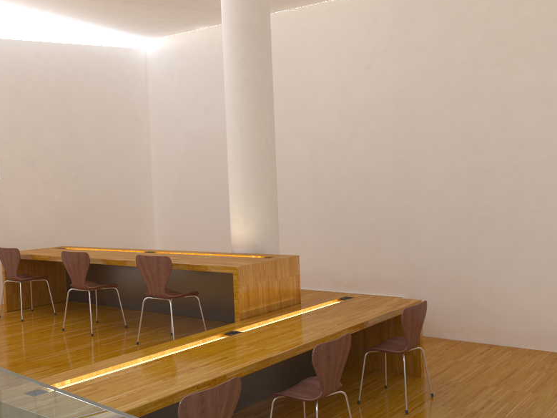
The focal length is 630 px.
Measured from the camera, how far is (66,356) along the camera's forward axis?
177 inches

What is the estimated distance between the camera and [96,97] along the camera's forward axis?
790 cm

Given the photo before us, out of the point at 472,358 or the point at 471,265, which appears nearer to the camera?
the point at 472,358

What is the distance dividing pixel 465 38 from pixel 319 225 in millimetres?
2410

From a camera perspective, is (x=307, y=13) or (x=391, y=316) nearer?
(x=391, y=316)

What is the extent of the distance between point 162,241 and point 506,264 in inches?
179

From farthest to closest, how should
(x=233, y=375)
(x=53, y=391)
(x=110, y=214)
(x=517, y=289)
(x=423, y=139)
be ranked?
1. (x=110, y=214)
2. (x=423, y=139)
3. (x=517, y=289)
4. (x=233, y=375)
5. (x=53, y=391)

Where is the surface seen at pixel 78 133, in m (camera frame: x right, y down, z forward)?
(-2.46, -0.93, 7.68)

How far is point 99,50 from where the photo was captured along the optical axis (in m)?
7.95

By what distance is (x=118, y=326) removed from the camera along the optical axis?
5473 millimetres

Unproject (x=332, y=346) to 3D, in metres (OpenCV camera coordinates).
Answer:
(0.29, 0.73, 3.41)

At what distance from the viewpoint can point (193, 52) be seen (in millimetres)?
8053

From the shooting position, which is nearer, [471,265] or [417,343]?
[417,343]

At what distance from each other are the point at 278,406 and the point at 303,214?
9.98 feet

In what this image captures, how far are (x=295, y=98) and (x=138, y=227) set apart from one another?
286 centimetres

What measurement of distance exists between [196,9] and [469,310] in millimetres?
4291

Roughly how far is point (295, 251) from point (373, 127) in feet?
5.49

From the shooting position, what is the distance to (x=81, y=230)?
7.70 metres

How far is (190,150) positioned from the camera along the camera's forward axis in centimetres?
817

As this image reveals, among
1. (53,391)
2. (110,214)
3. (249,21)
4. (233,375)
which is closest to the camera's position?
(53,391)

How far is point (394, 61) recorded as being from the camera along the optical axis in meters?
6.42

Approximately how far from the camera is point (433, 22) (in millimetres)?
6165

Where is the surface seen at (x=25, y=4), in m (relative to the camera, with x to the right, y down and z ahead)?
(-2.70, -2.18, 6.64)
